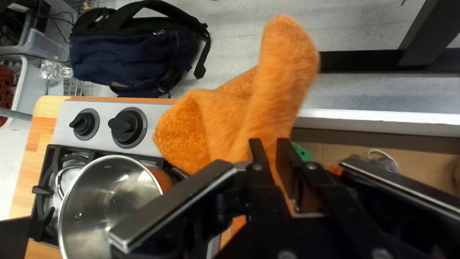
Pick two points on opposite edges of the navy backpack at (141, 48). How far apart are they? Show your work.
True size ≈ 47.7 cm
Opposite edges: (70, 48), (209, 48)
Apparent size = 209 - 70 = 139 px
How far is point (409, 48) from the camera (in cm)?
70.4
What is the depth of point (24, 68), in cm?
98.0
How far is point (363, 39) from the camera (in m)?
0.863
